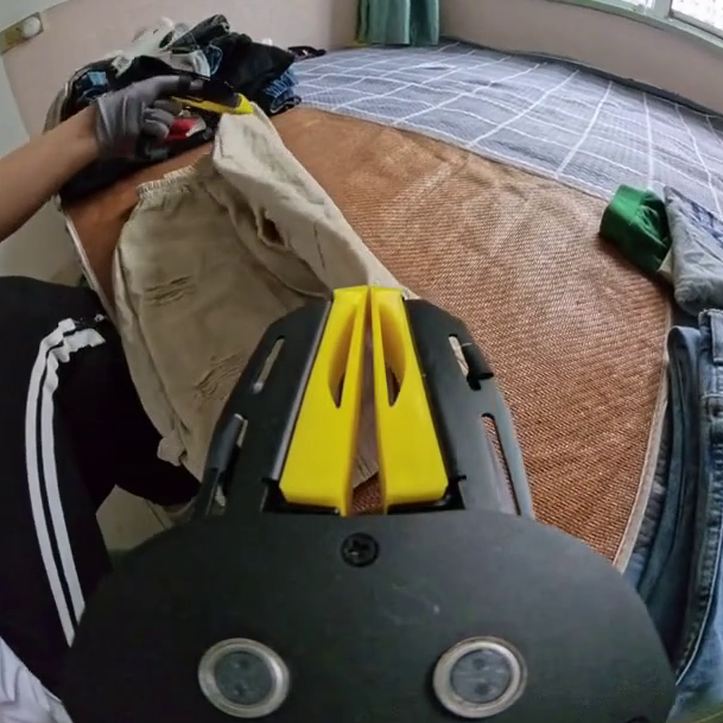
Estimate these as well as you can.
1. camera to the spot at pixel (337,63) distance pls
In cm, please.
101.9 cm
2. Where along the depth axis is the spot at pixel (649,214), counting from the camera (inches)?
12.9 in
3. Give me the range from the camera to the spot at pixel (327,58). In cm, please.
111.0 cm
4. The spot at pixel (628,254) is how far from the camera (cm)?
33.8 cm
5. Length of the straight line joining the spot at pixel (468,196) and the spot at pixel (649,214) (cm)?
27.8 cm
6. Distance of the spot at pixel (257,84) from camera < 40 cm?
nope
